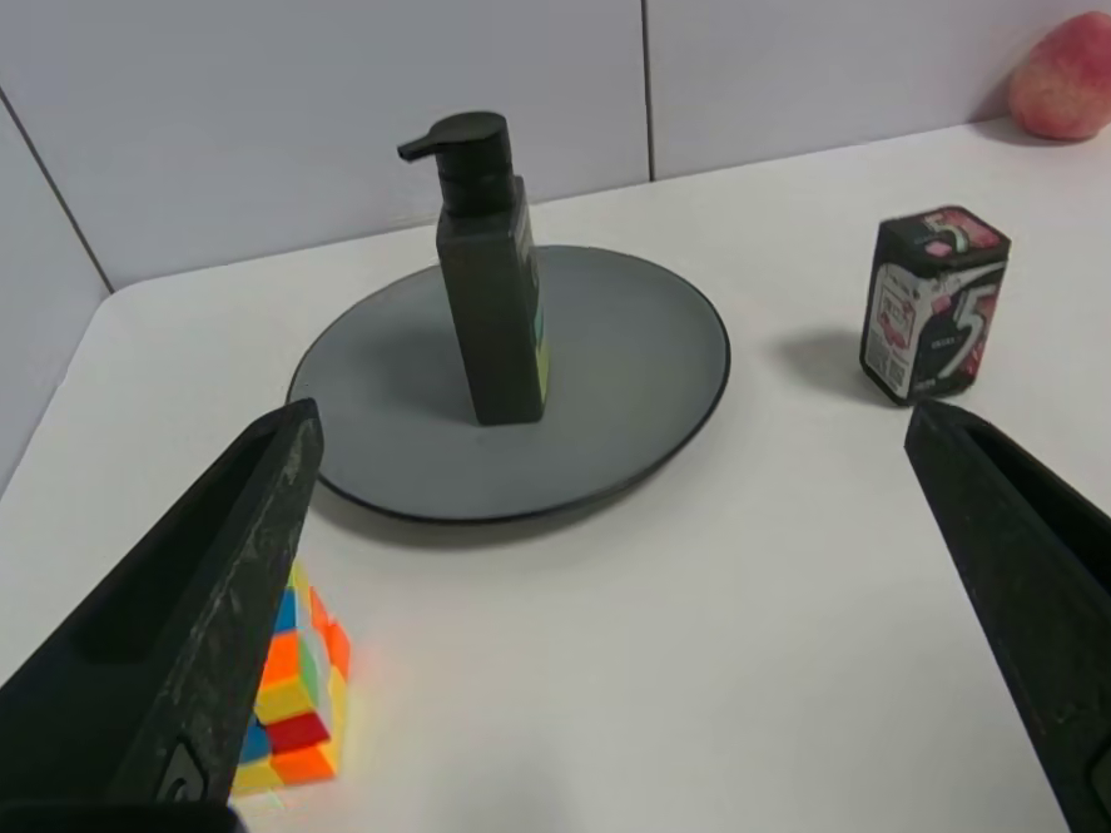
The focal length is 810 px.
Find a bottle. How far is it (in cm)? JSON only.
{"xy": [484, 227], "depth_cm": 32.9}
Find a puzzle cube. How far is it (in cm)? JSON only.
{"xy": [301, 703], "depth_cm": 25.8}
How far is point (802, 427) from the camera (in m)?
0.380
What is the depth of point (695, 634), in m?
0.306
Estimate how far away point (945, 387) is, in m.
0.374
